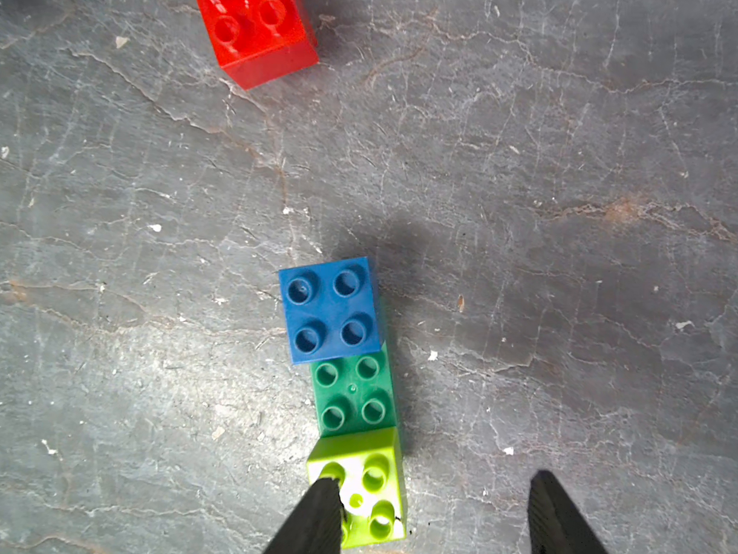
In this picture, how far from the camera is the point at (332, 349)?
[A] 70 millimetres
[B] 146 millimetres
B
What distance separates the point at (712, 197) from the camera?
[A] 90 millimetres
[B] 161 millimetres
B
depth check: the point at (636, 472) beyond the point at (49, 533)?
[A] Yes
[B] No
B
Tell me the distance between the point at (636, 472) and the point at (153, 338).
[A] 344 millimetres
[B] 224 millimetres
B
